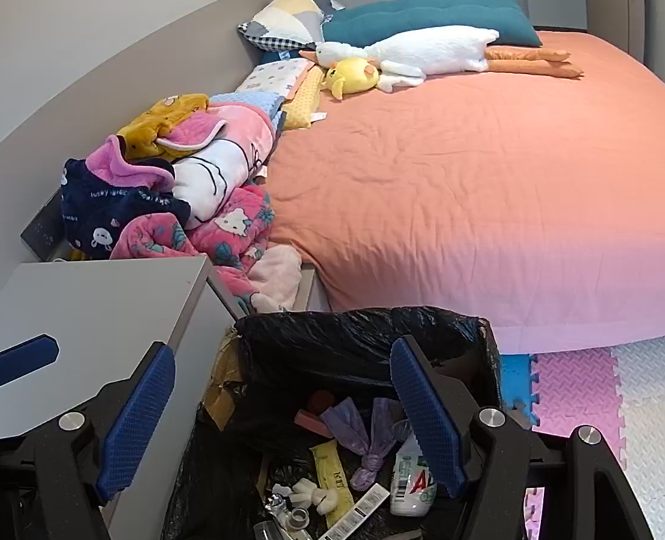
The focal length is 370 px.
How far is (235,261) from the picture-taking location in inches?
27.80

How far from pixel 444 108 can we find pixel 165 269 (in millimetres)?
1004

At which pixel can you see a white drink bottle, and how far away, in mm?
(410, 485), 422 mm

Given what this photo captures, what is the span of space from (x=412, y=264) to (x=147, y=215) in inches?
20.79

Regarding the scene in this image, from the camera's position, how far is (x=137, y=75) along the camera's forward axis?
0.850 metres

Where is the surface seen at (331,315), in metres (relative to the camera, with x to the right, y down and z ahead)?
(0.000, 0.054, 0.435)

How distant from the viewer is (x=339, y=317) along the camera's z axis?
433 millimetres

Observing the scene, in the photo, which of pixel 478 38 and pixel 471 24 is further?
pixel 471 24

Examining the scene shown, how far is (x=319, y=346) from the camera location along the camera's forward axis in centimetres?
45.5

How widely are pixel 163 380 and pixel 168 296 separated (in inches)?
12.16

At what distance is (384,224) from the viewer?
2.635 ft

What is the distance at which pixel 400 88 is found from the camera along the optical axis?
1.213 metres

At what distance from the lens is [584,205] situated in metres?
0.691

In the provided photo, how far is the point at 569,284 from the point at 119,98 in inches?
47.70

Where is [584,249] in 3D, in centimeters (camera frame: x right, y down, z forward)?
(55.1, -3.6, 66.2)

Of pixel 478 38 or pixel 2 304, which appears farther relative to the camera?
pixel 478 38

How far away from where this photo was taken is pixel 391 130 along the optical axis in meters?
1.039

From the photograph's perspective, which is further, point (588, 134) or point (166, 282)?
point (588, 134)
